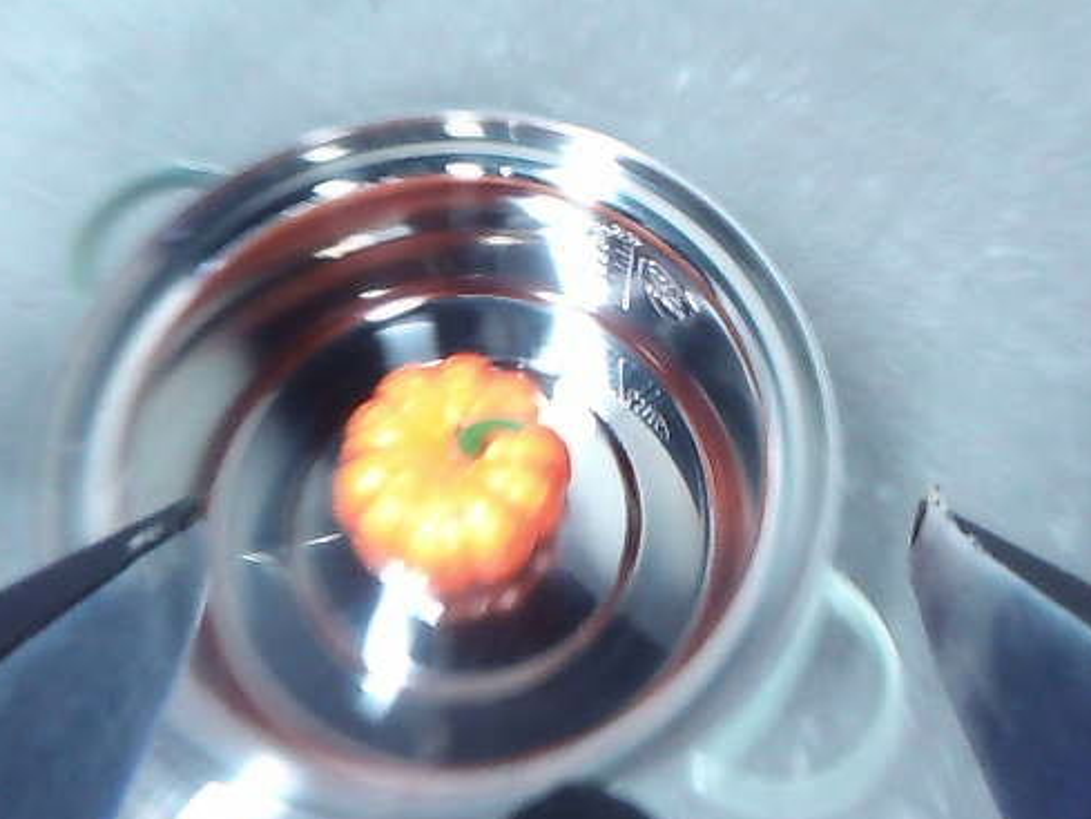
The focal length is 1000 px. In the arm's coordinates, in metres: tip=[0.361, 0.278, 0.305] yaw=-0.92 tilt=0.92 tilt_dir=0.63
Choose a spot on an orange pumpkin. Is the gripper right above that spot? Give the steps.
Orange pumpkin: pixel (449, 476)
Spot straight below the gripper: (539, 743)
Error right in the image ≈ -0.030 m
Error up in the image ≈ 0.082 m
Image right, in the arm's axes = (cos(yaw), sin(yaw)) = (cos(-0.92), sin(-0.92)) = (0.606, -0.796)
Image up, in the arm's axes = (-sin(yaw), cos(yaw)) = (0.796, 0.606)
Move = error right · image right + error up · image up = -0.030 · (0.606, -0.796) + 0.082 · (0.796, 0.606) = (0.047, 0.074) m
Goal = tip + move = (0.361, 0.278) + (0.047, 0.074) = (0.408, 0.352) m
Distance to move = √(0.047² + 0.074²) = 0.088 m
Lined up (within 0.02 m)? 0.088 ≥ 0.02, so no
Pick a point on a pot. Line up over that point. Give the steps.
Pot: pixel (773, 471)
Spot straight below the gripper: (539, 743)
Error right in the image ≈ 0.070 m
Error up in the image ≈ 0.076 m
Image right, in the arm's axes = (cos(yaw), sin(yaw)) = (cos(-0.92), sin(-0.92)) = (0.606, -0.796)
Image up, in the arm's axes = (-sin(yaw), cos(yaw)) = (0.796, 0.606)
Move = error right · image right + error up · image up = 0.070 · (0.606, -0.796) + 0.076 · (0.796, 0.606) = (0.103, -0.010) m
Goal = tip + move = (0.361, 0.278) + (0.103, -0.010) = (0.464, 0.268) m
Distance to move = √(0.103² + (-0.010)²) = 0.103 m
Already lined up (within 0.02 m)? 0.103 ≥ 0.02, so no
